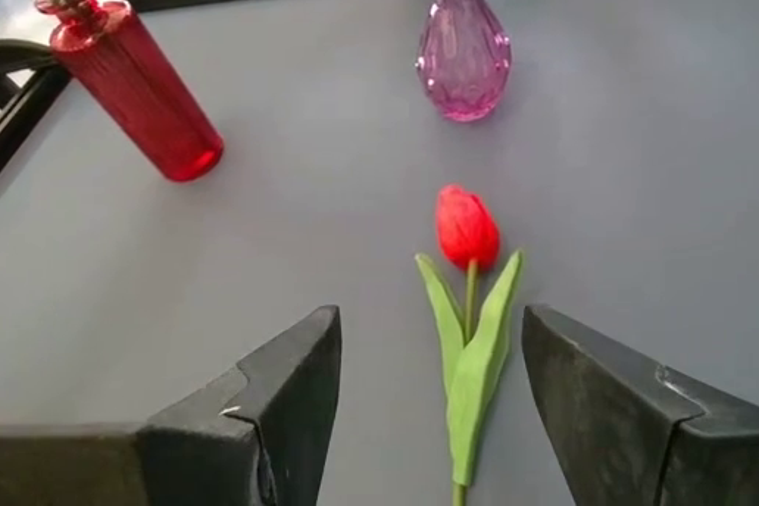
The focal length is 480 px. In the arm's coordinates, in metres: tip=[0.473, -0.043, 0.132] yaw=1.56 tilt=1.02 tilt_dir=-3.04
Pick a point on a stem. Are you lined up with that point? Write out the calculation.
Stem: at (472, 265)
Going straight down, the gripper lands at: (462, 460)
Gap right in the image ≈ 0.014 m
Gap up in the image ≈ 0.091 m
Image right, in the arm's axes = (cos(yaw), sin(yaw)) = (cos(1.56), sin(1.56)) = (0.011, 1.000)
Image up, in the arm's axes = (-sin(yaw), cos(yaw)) = (-1.000, 0.011)
Move = gap right * image right + gap up * image up = 0.014 * (0.011, 1.000) + 0.091 * (-1.000, 0.011) = (-0.091, 0.015) m
Target = tip + move = (0.473, -0.043) + (-0.091, 0.015) = (0.382, -0.028) m
Distance to move = sqrt((-0.091)^2 + 0.015^2) = 0.092 m
Lined up (within 0.02 m)? 0.092 >= 0.02, so no
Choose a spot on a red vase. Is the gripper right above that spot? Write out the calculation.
Red vase: at (106, 49)
Going straight down, the gripper lands at: (462, 460)
Gap right in the image ≈ -0.175 m
Gap up in the image ≈ 0.201 m
Image right, in the arm's axes = (cos(yaw), sin(yaw)) = (cos(1.56), sin(1.56)) = (0.011, 1.000)
Image up, in the arm's axes = (-sin(yaw), cos(yaw)) = (-1.000, 0.011)
Move = gap right * image right + gap up * image up = -0.175 * (0.011, 1.000) + 0.201 * (-1.000, 0.011) = (-0.203, -0.173) m
Target = tip + move = (0.473, -0.043) + (-0.203, -0.173) = (0.270, -0.216) m
Distance to move = sqrt((-0.203)^2 + (-0.173)^2) = 0.267 m
Lined up (within 0.02 m)? 0.267 >= 0.02, so no
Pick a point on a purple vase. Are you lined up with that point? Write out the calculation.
Purple vase: at (462, 65)
Going straight down, the gripper lands at: (462, 460)
Gap right in the image ≈ 0.023 m
Gap up in the image ≈ 0.209 m
Image right, in the arm's axes = (cos(yaw), sin(yaw)) = (cos(1.56), sin(1.56)) = (0.011, 1.000)
Image up, in the arm's axes = (-sin(yaw), cos(yaw)) = (-1.000, 0.011)
Move = gap right * image right + gap up * image up = 0.023 * (0.011, 1.000) + 0.209 * (-1.000, 0.011) = (-0.209, 0.025) m
Target = tip + move = (0.473, -0.043) + (-0.209, 0.025) = (0.264, -0.018) m
Distance to move = sqrt((-0.209)^2 + 0.025^2) = 0.210 m
Lined up (within 0.02 m)? 0.210 >= 0.02, so no
